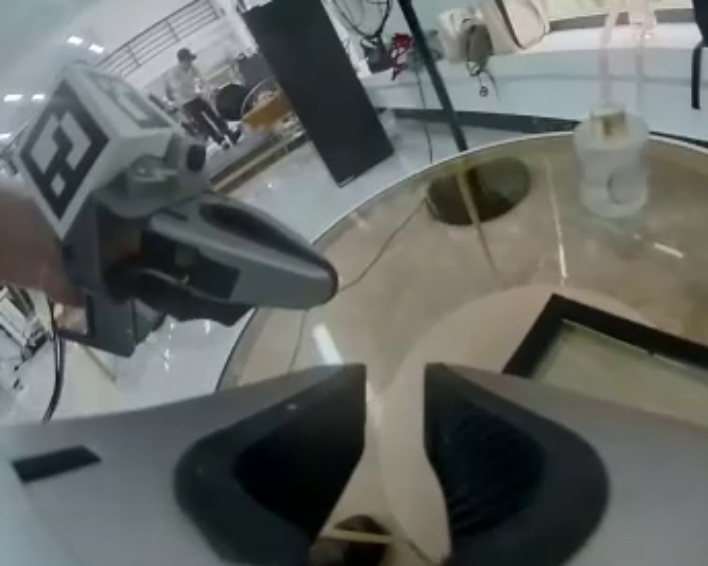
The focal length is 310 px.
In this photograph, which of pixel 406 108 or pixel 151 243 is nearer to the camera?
pixel 151 243

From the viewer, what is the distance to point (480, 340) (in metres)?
0.49

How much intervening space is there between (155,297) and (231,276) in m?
0.06

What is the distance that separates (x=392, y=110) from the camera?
2.18 meters

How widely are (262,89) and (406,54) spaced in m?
1.17

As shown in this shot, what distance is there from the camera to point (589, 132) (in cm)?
19.0

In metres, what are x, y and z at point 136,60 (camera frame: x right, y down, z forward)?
(-5.288, -4.761, 5.309)

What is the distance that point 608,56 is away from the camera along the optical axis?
1.930 feet

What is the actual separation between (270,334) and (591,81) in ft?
3.92

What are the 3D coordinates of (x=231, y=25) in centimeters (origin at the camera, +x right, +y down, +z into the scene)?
(-313.2, -580.7, 550.4)

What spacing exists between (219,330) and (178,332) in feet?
1.02

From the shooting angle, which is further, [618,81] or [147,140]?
[618,81]

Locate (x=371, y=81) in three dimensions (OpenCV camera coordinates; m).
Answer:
(0.108, -1.592, 2.109)

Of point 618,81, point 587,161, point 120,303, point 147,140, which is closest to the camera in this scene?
point 147,140

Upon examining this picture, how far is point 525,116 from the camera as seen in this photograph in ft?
3.65

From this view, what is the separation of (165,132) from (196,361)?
46.28 inches

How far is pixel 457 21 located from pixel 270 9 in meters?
0.91

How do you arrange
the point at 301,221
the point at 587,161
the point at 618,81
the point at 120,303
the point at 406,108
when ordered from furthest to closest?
1. the point at 406,108
2. the point at 301,221
3. the point at 618,81
4. the point at 587,161
5. the point at 120,303

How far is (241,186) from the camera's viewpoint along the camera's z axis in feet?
9.19

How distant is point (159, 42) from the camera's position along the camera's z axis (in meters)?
5.25

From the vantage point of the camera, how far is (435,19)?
1.30 m

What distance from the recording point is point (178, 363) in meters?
1.20

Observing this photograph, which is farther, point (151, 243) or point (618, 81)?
point (618, 81)
